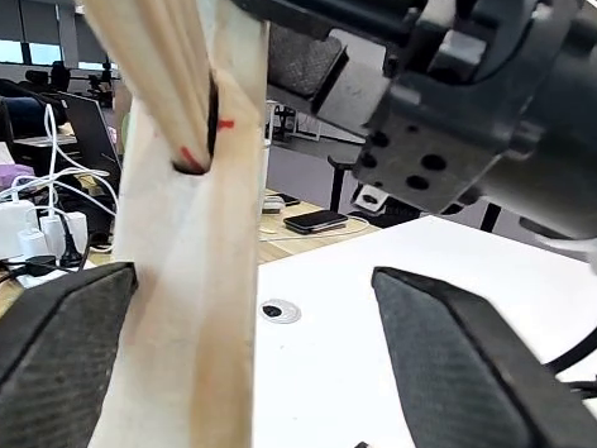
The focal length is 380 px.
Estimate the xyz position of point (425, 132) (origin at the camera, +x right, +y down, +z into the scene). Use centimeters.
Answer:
(3.3, -2.4, 11.0)

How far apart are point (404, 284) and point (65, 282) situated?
70 millimetres

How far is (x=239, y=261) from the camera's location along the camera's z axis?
0.098m

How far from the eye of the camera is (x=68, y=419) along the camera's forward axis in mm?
60

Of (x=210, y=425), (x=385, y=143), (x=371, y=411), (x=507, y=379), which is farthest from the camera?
(x=371, y=411)

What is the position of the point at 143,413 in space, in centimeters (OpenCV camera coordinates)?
(-3.8, 4.7, 8.7)

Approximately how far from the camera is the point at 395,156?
0.119 metres

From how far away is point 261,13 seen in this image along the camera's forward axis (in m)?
0.111

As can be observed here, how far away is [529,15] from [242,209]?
3.51 inches

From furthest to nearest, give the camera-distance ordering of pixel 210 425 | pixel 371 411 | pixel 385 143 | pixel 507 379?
pixel 371 411, pixel 385 143, pixel 210 425, pixel 507 379

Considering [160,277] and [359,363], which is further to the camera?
[359,363]

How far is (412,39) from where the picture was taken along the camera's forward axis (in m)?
0.106

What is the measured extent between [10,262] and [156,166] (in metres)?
0.537

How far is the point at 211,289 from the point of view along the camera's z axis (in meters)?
0.095

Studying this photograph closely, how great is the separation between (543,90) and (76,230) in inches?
22.22

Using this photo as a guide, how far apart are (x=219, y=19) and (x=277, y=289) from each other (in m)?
0.502

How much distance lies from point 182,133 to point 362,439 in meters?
0.341

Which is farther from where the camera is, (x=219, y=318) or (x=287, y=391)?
(x=287, y=391)

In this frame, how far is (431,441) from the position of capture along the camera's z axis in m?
0.069

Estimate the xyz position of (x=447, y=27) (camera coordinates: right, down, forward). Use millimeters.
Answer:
(36, -48, 106)

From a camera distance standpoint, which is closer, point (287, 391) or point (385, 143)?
point (385, 143)

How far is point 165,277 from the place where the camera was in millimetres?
96

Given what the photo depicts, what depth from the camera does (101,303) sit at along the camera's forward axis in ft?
0.244
